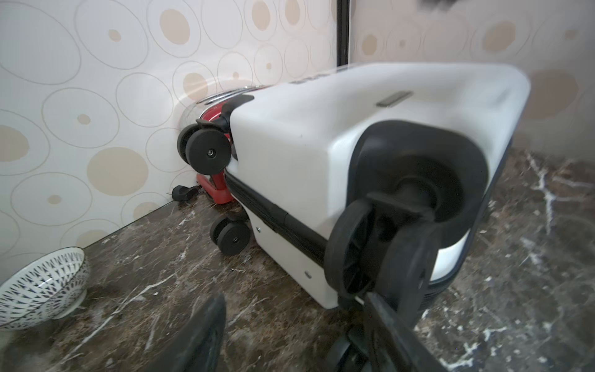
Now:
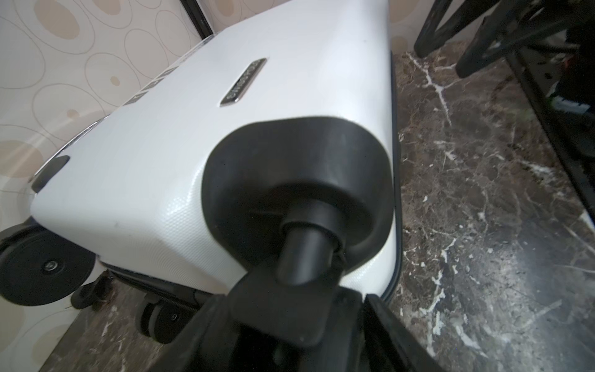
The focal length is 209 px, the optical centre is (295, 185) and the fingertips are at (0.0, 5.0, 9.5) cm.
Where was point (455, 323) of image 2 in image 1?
out of view
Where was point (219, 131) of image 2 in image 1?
[376, 117]
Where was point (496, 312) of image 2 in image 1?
out of view
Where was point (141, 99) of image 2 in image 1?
[303, 84]
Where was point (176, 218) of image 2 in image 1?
[340, 147]
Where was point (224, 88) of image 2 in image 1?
[377, 97]
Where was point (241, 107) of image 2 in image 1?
[393, 110]
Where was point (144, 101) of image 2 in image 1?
[307, 86]
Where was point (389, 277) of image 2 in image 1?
[444, 272]
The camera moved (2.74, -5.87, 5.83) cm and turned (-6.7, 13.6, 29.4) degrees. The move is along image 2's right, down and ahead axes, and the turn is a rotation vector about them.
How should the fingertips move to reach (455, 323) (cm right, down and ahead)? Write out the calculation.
Match in image 1: out of view, so can't triangulate
Depth by eye ~ 20.3 cm
Right of the camera ~ 15.7 cm
Down from the camera ~ 12.7 cm
From the fingertips = (right, down, depth) - fingertips = (15.7, 12.7, 20.3) - (0.0, 5.0, 9.5) = (15.7, 7.7, 10.8) cm
Is that point where the fingertips would close? no
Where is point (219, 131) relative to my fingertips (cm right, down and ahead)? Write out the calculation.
Match in image 1: (376, 117)
Lens distortion: small
With the camera's turn undone = (376, 117) rotated by (6.7, -13.6, -29.4) degrees = (278, 74)
Shift in x = 278 - 219 = 59 px
Pixels from centre = 278 - 295 = -17 px
Depth = (focal length * move right - pixels from centre * move ahead) / shift = (209 * 2.74 - (-17) * 5.83) / 59 = (572.66 - (-99.11)) / 59 = 671.77 / 59 = 11.4 cm
Right of the camera ~ -4.1 cm
Down from the camera ~ -2.7 cm
From the fingertips = (right, down, depth) - fingertips = (-4.1, -2.7, 11.4) - (0.0, 5.0, 9.5) = (-4.1, -7.7, 1.9) cm
Is that point where the fingertips would close? no
